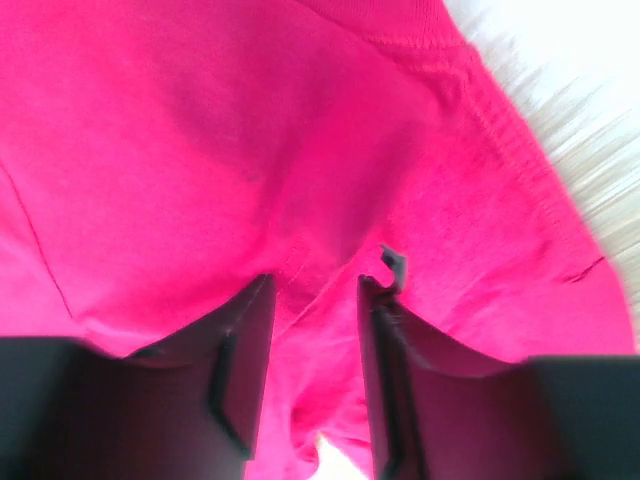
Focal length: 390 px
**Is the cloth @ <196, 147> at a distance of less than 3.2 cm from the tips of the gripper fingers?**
nope

